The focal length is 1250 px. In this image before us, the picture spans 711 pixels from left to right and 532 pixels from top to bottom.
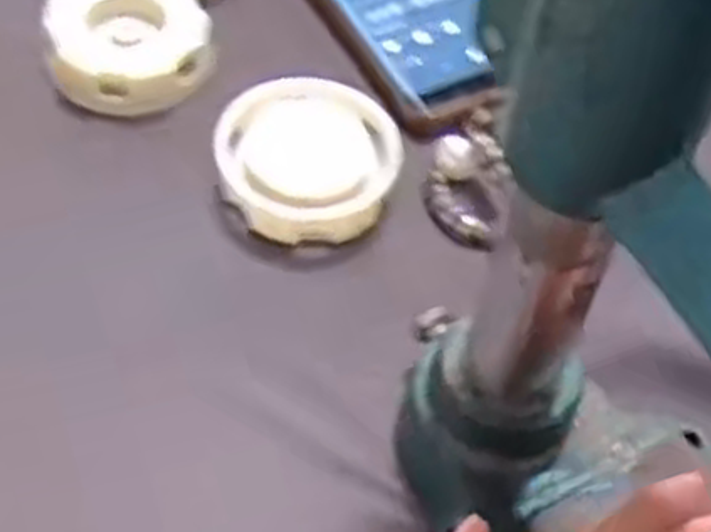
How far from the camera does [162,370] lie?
41.7cm

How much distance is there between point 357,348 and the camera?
1.400 ft

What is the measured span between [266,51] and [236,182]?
3.29 inches

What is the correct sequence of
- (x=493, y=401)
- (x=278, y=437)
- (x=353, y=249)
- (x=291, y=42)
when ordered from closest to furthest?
(x=493, y=401), (x=278, y=437), (x=353, y=249), (x=291, y=42)

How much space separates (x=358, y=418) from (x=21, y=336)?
0.387ft

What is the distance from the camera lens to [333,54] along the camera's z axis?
0.50 meters

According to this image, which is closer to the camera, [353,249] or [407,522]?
[407,522]

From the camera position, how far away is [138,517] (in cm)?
38.2

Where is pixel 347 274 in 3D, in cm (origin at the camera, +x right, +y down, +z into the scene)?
(-0.3, 0.3, 44.4)

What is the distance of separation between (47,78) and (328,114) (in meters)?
0.11

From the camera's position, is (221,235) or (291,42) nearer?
(221,235)

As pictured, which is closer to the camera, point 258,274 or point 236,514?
point 236,514

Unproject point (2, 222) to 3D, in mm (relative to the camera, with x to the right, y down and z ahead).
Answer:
(-127, -16, 445)

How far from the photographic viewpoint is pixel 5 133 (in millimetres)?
468

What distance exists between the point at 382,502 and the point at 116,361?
10.2 centimetres

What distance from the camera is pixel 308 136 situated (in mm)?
457

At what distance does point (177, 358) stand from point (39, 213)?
0.08 meters

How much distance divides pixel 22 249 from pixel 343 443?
0.447ft

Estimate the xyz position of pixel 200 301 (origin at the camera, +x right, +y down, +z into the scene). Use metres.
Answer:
(-0.054, 0.012, 0.434)

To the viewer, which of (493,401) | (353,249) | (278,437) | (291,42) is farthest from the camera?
(291,42)

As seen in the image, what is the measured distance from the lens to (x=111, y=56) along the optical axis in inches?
18.63

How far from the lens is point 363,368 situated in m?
0.42

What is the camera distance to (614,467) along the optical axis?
14.68 inches
